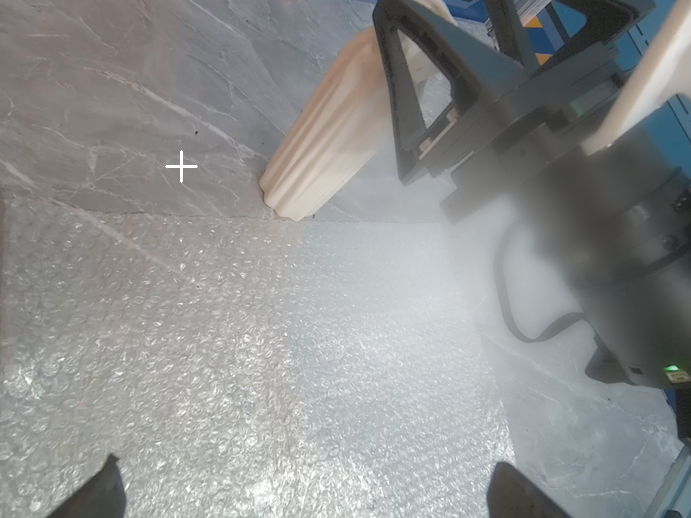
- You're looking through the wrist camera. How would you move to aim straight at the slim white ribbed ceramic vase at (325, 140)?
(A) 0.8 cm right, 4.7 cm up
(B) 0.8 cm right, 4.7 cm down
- A
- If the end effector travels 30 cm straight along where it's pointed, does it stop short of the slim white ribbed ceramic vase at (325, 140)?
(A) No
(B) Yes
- A
